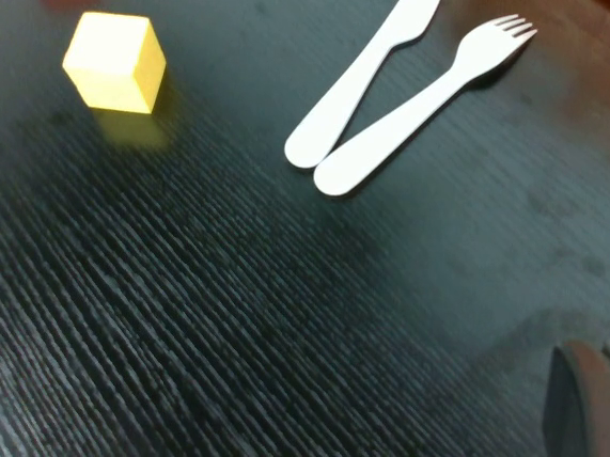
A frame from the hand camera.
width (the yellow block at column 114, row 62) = 5.3 centimeters.
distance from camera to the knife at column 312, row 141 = 34.2 centimeters.
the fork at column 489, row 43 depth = 36.6 centimeters.
